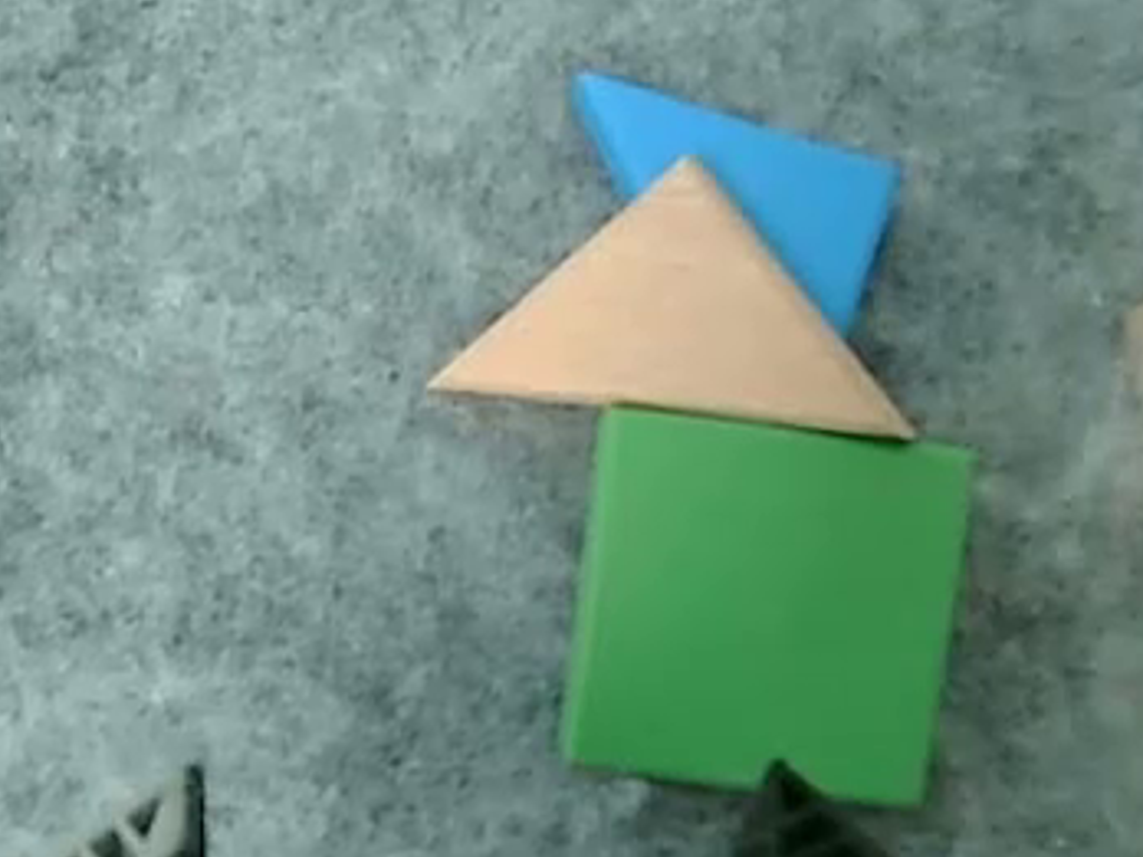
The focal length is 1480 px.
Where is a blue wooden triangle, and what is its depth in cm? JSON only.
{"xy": [770, 172], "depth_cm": 13.7}
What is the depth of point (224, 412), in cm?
14.7
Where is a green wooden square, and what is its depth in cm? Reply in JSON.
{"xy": [770, 602], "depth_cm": 12.9}
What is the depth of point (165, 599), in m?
0.146
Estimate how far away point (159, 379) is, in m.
0.148
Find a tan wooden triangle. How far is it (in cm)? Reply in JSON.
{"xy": [678, 307], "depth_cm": 12.9}
